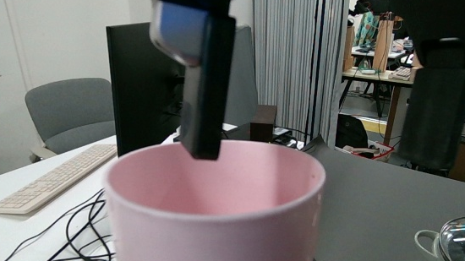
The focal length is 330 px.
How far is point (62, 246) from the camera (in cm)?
72.7
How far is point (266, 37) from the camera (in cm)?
250.3
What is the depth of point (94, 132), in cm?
179.8
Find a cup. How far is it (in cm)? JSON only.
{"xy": [215, 236], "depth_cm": 7.4}
